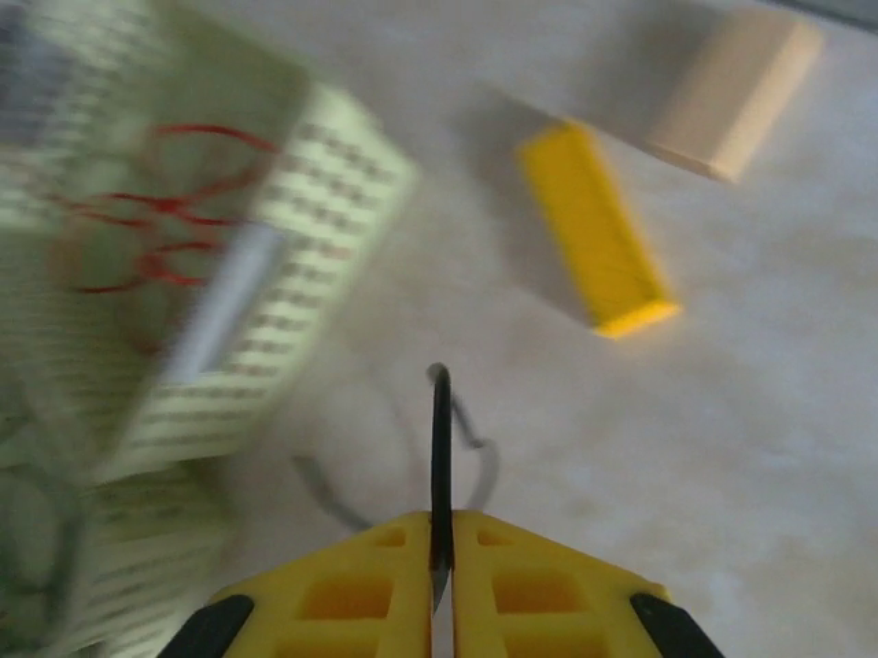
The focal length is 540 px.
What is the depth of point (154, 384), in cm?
23.0
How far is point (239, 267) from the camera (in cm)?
21.9
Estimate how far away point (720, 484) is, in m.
0.195
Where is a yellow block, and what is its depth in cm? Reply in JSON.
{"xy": [613, 274], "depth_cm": 21.1}
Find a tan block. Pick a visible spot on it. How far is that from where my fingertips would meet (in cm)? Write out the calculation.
Where the fingertips would meet: pixel (443, 538), depth ≈ 9.3 cm
Tan block: pixel (748, 69), depth ≈ 20.0 cm
Forward = object depth - fingertip depth = 20.0 - 9.3 = 10.7 cm
Right of the fingertips ≈ 11.5 cm
Down from the fingertips ≈ -13.5 cm
Straight-line distance = √(forward² + right² + down²) = √(10.7² + 11.5² + (-13.5)²) = 20.7 cm
